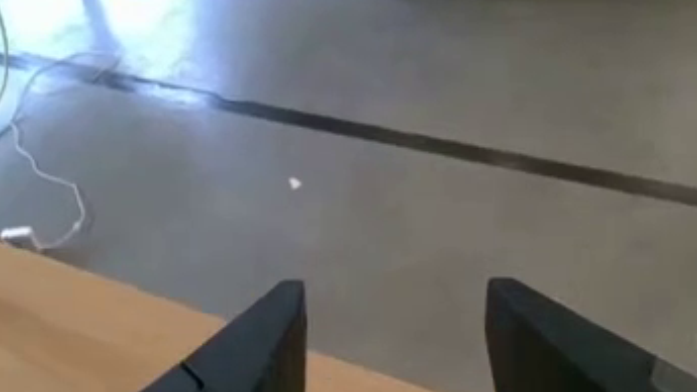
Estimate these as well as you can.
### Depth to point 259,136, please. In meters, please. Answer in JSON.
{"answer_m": 2.053}

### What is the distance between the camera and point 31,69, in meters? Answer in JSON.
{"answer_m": 2.448}

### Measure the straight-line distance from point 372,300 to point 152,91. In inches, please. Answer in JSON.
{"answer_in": 47.8}

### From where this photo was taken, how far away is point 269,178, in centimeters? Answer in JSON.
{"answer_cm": 190.2}

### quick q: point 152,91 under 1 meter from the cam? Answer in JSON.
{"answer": false}

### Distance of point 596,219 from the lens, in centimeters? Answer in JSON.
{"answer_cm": 169.8}

